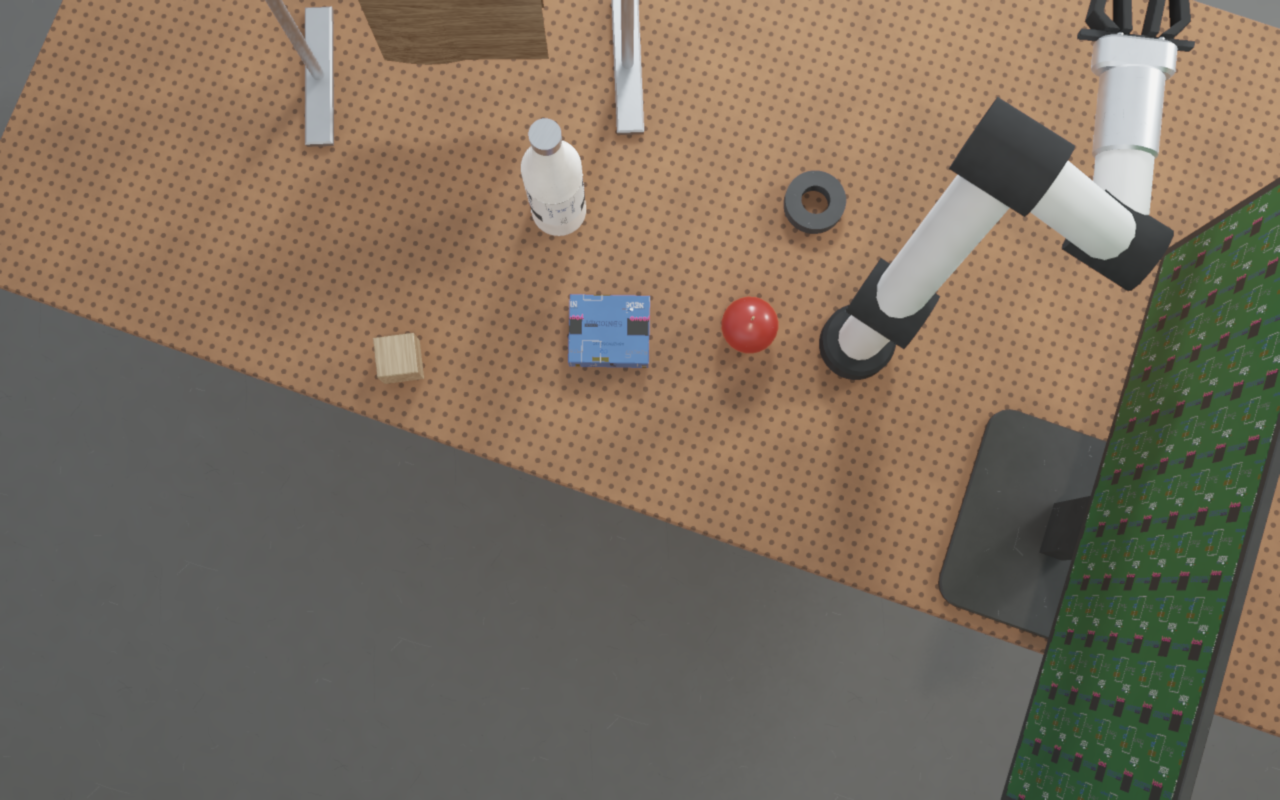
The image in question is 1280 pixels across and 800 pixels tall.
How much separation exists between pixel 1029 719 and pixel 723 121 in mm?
704

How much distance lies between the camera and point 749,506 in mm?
1335

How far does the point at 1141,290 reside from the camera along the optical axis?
1374 millimetres

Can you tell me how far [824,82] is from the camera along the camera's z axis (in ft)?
4.615

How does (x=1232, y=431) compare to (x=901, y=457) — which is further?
(x=901, y=457)

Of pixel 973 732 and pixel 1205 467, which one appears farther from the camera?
pixel 973 732

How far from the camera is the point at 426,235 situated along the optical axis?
1.376 m

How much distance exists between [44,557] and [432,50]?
4.107ft

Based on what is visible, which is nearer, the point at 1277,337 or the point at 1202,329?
the point at 1277,337

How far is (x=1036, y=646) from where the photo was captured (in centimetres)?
131.5

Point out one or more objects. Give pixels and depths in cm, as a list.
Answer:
- box [609, 331]: 133.4 cm
- monitor [1137, 527]: 104.9 cm

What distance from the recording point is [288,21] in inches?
49.26

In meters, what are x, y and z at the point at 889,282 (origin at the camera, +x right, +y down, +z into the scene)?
(0.219, -0.103, 1.103)

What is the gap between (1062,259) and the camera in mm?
1378

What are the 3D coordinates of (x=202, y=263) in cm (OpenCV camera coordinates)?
(-47.7, -14.9, 137.0)

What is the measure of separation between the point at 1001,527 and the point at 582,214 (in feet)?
1.827

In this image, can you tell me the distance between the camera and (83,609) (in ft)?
6.758

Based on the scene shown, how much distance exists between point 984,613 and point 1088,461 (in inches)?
7.79
